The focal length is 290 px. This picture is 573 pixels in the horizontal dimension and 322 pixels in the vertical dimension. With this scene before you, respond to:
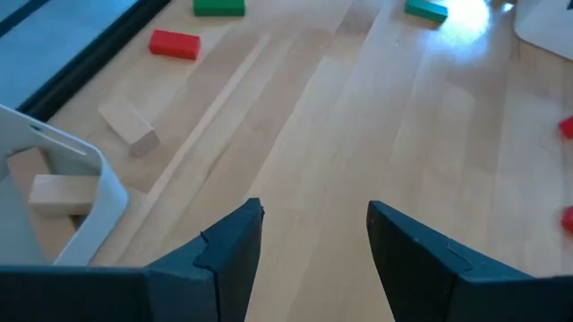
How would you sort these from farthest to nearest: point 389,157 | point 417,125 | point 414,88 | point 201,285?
1. point 414,88
2. point 417,125
3. point 389,157
4. point 201,285

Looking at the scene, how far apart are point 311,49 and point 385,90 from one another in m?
0.13

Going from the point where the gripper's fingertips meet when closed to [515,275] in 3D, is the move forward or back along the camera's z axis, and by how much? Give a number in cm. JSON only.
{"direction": "back", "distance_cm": 5.2}

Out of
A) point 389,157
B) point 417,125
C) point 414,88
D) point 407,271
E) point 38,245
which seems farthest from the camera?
point 414,88

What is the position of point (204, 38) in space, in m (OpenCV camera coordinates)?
(-0.121, -0.182, 0.414)

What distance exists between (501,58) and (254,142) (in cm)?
45.5

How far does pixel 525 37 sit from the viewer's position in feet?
1.69

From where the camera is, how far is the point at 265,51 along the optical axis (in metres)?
0.42

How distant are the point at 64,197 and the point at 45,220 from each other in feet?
0.11

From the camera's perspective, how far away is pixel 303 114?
0.38 m

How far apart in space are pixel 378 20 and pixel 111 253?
1.664ft

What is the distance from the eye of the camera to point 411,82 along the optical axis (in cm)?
43.6

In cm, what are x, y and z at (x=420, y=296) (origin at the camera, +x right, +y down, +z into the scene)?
(3.2, 3.2, 7.0)

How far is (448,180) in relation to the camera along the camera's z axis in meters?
0.37

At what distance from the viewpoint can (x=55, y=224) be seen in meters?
0.27

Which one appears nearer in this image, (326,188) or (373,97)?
(326,188)

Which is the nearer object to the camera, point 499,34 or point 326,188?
point 326,188

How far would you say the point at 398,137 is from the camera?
1.281 feet

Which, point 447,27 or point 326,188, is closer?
point 326,188

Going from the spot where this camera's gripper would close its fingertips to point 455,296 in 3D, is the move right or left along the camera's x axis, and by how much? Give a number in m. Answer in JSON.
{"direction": "right", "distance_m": 0.023}

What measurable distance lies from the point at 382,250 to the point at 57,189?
0.947ft

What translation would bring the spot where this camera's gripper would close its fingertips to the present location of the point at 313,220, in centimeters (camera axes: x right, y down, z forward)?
(1.8, 4.4, 21.6)

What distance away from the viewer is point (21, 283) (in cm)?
3.5

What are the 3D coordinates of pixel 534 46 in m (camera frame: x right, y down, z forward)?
(0.442, -0.212, 0.518)

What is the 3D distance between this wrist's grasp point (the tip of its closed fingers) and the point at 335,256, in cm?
22.1

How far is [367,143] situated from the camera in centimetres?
37.9

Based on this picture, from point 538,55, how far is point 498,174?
0.947 ft
